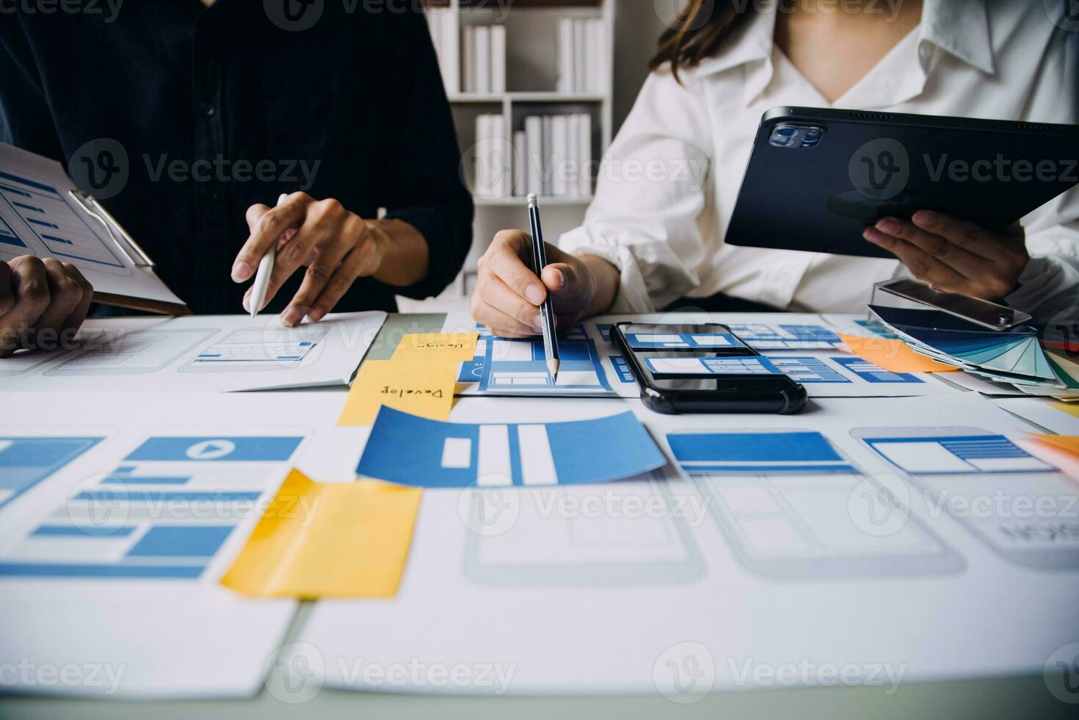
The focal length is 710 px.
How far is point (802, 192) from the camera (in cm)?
40.1
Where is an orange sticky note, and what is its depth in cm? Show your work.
Position in the image: (327, 542)
Opposite edges: (222, 579), (413, 518)
Size in the image = √((413 − 222)² + (579 − 518)²) = 201 px
Real size ≈ 6.2 cm
Depth = focal length × real size / size in the image = 710 × 6.2 / 201 = 21.9 cm
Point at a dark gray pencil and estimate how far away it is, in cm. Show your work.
Position in the image: (546, 303)
Opposite edges: (533, 192), (555, 380)
Size in the image = √((555 − 533)² + (380 − 192)²) = 189 px
Real size ≈ 9.6 cm
Depth = focal length × real size / size in the image = 710 × 9.6 / 189 = 36.1 cm
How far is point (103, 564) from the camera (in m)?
0.207
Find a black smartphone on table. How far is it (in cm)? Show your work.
Position in the image: (704, 372)
Opposite edges: (615, 343), (805, 400)
Size in the image = √((805 − 615)² + (400 − 343)²) = 198 px
Real size ≈ 9.2 cm
Depth = focal length × real size / size in the image = 710 × 9.2 / 198 = 33.0 cm
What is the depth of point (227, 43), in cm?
56.3
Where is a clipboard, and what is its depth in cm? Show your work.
Position in the image: (128, 253)
Opposite edges: (82, 190), (164, 314)
Size in the image = √((164 − 82)² + (314 − 190)²) = 149 px
Real size ≈ 9.7 cm
Depth = focal length × real size / size in the image = 710 × 9.7 / 149 = 46.2 cm
